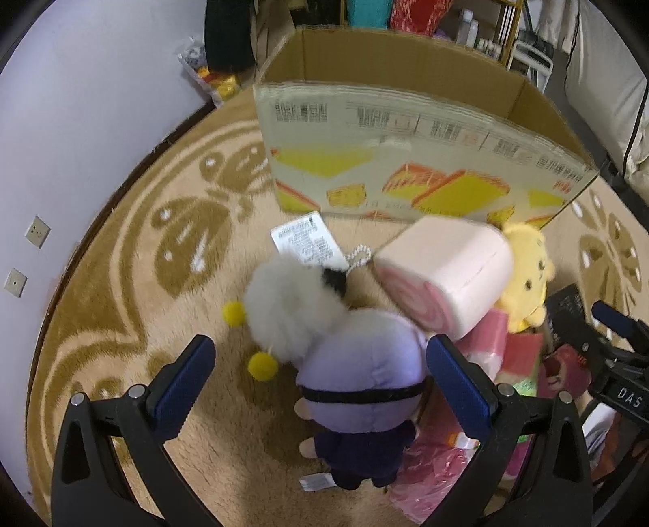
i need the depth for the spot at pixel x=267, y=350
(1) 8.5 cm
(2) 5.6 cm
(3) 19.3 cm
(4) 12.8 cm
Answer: 4
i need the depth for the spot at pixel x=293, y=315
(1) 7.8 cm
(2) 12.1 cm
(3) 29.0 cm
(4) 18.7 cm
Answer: 2
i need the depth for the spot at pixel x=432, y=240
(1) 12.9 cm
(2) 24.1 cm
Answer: 1
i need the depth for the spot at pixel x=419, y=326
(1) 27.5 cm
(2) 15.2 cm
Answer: 2
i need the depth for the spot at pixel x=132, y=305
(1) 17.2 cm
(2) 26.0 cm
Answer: 1
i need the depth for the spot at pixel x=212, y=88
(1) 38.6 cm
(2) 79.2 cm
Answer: 2
